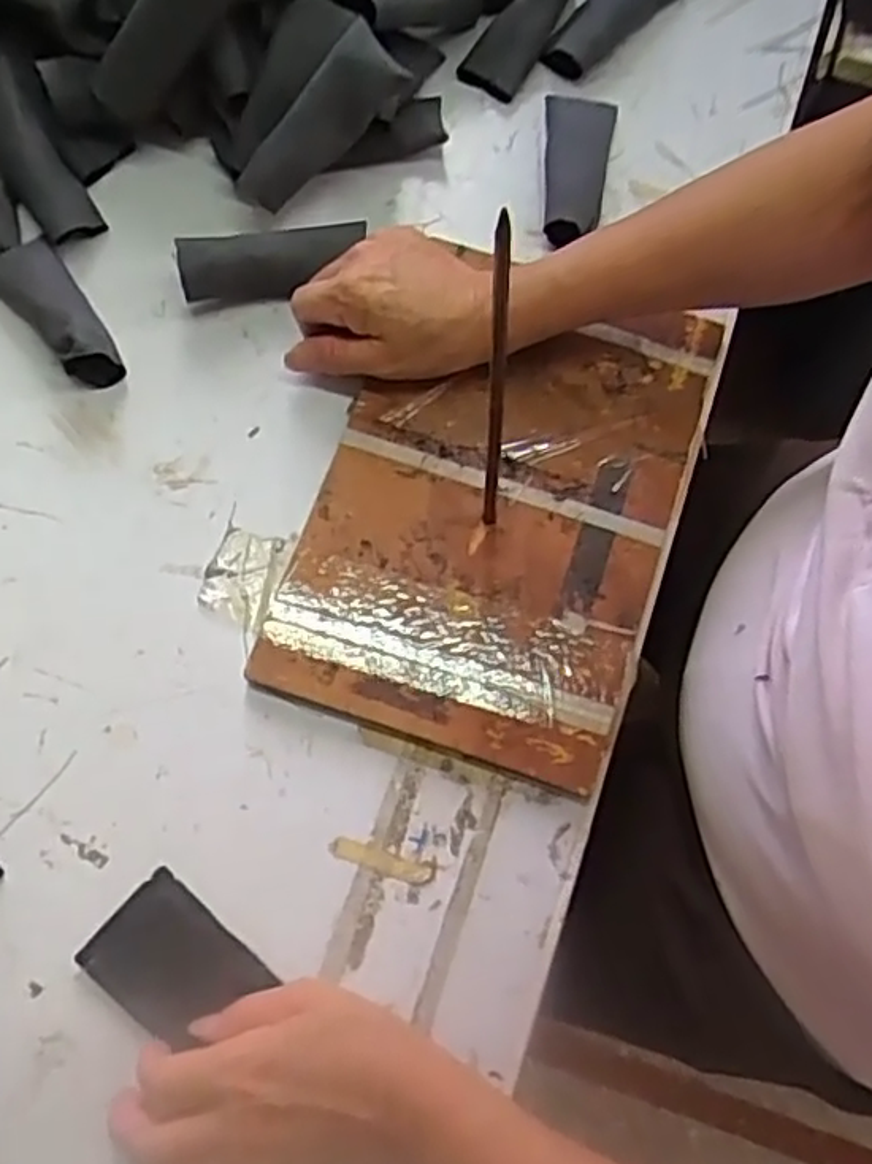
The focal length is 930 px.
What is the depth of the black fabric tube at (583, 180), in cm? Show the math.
Edge pixels: (561, 96), (558, 248)
Real size ≈ 9.0 cm
Size in the image = √((561 − 558)² + (248 − 96)²) = 152 px
Distance from the camera = focal length × real size ÷ size in the image = 930 × 9.0 ÷ 152 = 55.1 cm
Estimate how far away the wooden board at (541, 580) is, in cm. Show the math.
Edge pixels: (681, 315), (524, 778)
Real size ≈ 25.6 cm
Size in the image = √((681 − 524)² + (778 − 315)²) = 489 px
Distance from the camera = focal length × real size ÷ size in the image = 930 × 25.6 ÷ 489 = 48.7 cm
